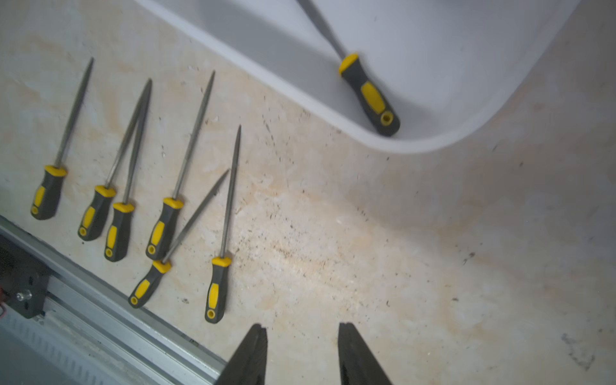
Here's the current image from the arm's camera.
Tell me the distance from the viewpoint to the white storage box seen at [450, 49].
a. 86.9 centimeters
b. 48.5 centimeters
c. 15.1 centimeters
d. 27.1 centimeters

c

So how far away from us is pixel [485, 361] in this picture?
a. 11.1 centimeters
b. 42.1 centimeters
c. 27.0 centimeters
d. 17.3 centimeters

d

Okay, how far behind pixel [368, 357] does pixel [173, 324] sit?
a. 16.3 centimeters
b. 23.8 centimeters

a

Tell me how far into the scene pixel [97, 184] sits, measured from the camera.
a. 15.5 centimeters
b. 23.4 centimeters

b

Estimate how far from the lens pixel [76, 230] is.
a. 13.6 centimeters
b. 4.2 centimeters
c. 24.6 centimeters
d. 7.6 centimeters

c

